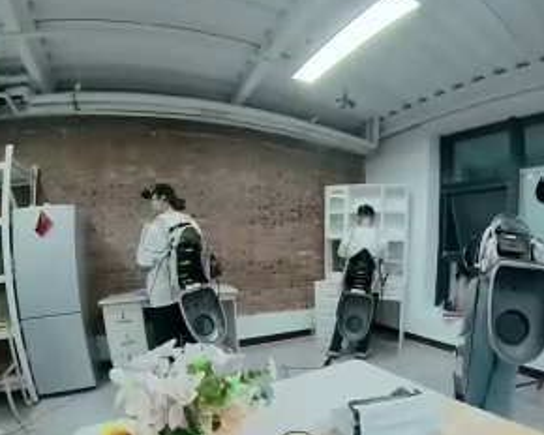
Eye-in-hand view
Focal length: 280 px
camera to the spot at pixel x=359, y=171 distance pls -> approximately 4168 mm
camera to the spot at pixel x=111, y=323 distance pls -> approximately 2311 mm
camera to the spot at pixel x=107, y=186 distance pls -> approximately 2957 mm
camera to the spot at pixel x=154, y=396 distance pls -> approximately 318 mm
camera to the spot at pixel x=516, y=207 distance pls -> approximately 2310 mm
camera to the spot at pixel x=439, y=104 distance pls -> approximately 2949 mm
